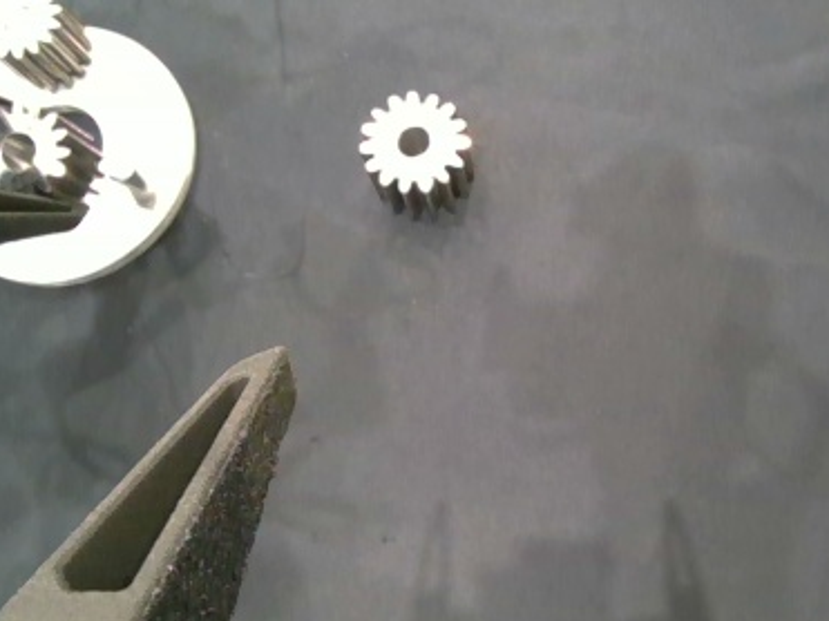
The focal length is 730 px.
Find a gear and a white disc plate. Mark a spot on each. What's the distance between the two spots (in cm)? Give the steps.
Gear: pixel (414, 148), depth ≈ 33.9 cm
White disc plate: pixel (126, 92), depth ≈ 37.1 cm
Difference in the image plane ≈ 15.8 cm
Depth difference = 37.1 - 33.9 = 3.2 cm
Distance = sqrt(difference in the image plane^2 + depth difference^2) = sqrt(15.8^2 + 3.2^2) = 16.1 cm
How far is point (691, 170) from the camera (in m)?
0.352
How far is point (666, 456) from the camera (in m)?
0.331
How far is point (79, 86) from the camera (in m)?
0.373
